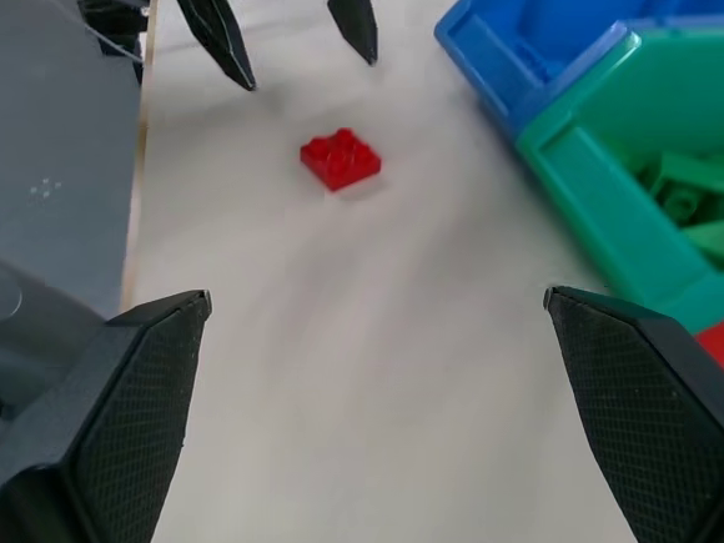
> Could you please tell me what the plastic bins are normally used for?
They are normally used for storing and sorting small items.
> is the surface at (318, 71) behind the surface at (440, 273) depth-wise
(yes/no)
yes
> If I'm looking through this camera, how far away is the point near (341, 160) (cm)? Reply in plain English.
I'd estimate 25.8 centimeters.
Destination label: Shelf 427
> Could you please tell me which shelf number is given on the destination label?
The destination label gives shelf 427.
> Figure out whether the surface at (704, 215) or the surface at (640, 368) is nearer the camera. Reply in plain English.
The surface at (640, 368) is nearer the lens.
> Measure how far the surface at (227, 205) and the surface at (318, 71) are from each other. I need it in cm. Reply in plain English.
It's about 14.2 centimeters.
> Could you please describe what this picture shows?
A wrist-camera view looks down on a pale tabletop with a small red toy brick, blue and green plastic bins to the right, and dark gripper fingers in the foreground and at the top.
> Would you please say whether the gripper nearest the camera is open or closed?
It is open.
